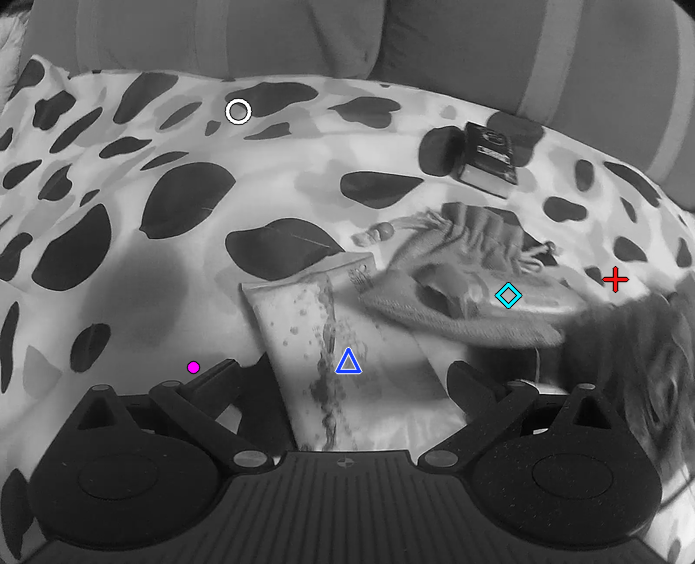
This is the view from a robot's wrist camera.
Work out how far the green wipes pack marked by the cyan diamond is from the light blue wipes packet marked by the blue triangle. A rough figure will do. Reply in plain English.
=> It comes to 8 cm.
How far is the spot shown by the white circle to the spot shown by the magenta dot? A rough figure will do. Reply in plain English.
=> 27 cm
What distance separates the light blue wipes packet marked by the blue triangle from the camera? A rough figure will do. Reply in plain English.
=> Estimated at 15 cm.
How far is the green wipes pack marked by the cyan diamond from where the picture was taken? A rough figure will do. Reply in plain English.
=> The depth is 14 cm.
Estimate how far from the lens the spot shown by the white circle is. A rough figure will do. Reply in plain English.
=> Close to 29 cm.
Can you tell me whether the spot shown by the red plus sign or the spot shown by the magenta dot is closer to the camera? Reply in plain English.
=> I'd say the spot shown by the magenta dot.
